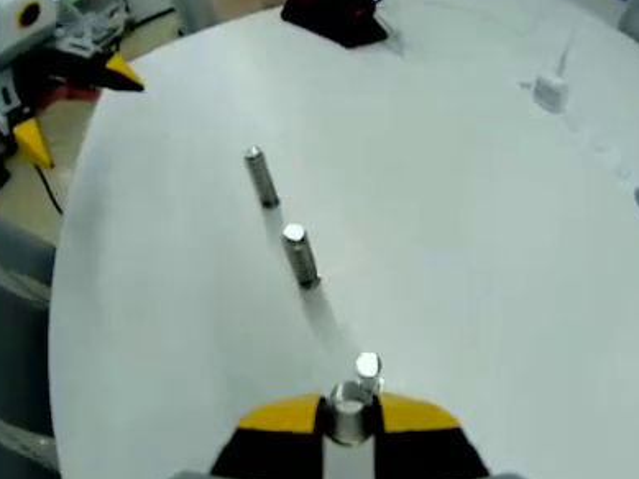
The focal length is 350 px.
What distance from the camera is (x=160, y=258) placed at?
0.891 ft

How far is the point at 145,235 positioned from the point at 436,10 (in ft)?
2.002

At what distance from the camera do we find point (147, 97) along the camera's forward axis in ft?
1.468

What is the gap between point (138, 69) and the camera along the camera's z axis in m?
0.529

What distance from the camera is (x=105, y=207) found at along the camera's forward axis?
321 mm

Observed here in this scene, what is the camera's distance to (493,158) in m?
0.285

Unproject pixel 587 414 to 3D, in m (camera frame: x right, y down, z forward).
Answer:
(0.171, 0.117, 0.153)

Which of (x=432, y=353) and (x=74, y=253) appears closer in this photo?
(x=432, y=353)

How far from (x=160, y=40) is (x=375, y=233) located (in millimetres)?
3601

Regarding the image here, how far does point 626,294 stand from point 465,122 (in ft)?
0.754

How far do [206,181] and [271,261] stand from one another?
11.9 cm

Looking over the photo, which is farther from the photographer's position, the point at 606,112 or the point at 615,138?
the point at 606,112

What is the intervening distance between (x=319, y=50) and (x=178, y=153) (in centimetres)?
25.4

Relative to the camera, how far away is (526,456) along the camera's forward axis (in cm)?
15.0

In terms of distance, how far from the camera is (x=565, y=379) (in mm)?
170

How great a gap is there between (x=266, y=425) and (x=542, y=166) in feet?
1.042

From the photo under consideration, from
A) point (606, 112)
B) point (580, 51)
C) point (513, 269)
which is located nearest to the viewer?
point (513, 269)

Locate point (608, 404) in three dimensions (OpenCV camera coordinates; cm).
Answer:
(19.1, 11.5, 15.1)

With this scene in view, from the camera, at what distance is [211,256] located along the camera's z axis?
26.5 cm

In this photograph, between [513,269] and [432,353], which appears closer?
[432,353]

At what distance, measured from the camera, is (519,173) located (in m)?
0.271

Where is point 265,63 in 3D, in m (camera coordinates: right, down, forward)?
(-0.082, -0.250, 0.442)

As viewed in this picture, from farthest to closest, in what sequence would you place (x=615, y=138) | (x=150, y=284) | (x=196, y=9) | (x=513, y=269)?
(x=196, y=9)
(x=615, y=138)
(x=150, y=284)
(x=513, y=269)
